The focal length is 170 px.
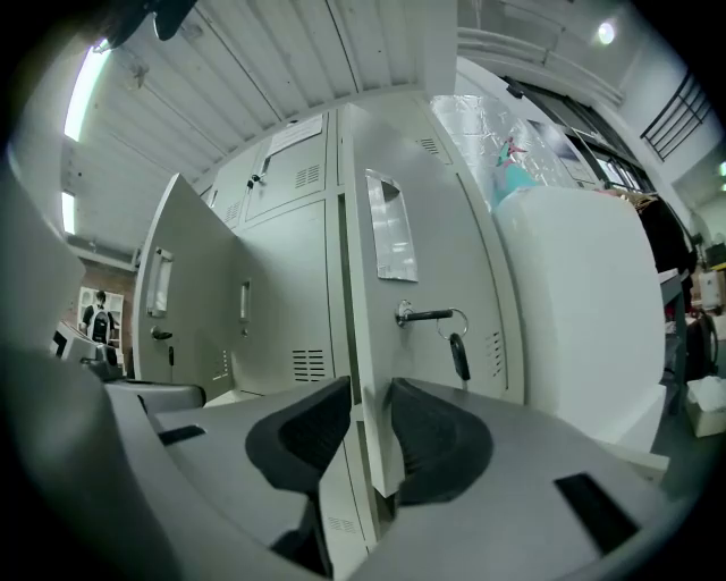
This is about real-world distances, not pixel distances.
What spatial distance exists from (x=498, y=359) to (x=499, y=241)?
0.662ft

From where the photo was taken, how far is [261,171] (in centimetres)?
45.2

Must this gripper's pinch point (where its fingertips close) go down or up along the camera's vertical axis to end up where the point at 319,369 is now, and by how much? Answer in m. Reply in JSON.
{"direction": "down", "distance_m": 0.086}

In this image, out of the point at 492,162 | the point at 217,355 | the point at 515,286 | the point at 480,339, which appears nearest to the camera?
the point at 480,339

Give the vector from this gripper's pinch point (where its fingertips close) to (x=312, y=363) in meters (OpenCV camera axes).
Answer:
(-0.092, 0.078, 0.193)

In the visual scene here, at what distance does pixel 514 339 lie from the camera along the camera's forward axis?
22.3 cm

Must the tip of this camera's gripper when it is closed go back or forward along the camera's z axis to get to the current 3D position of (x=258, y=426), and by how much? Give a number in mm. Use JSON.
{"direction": "back", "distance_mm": 61}

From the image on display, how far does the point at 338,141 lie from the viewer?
1.285 feet

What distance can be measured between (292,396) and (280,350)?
11.27 inches

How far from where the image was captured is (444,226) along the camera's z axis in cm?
17.9

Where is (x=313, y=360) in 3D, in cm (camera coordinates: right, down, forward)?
(-9.6, 12.4, 30.0)

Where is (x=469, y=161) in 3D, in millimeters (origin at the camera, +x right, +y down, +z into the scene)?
(292, -373, 368)

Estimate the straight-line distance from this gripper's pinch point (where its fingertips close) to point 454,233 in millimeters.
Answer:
194

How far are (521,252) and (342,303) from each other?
32.6 cm

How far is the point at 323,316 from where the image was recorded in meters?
0.309

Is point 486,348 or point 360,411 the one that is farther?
point 360,411

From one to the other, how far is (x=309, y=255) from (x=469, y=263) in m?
0.289

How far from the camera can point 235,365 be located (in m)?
0.347

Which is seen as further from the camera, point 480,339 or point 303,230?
point 303,230

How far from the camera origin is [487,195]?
0.340 meters

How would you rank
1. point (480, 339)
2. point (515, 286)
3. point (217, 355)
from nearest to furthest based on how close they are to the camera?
point (480, 339) < point (515, 286) < point (217, 355)

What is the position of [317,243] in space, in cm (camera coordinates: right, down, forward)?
(-10.0, -10.4, 34.0)

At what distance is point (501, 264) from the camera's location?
0.247m

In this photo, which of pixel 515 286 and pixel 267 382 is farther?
pixel 267 382

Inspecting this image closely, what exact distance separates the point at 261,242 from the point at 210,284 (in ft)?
0.522

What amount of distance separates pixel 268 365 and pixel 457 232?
42.2 cm

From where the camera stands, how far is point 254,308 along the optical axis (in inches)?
13.97
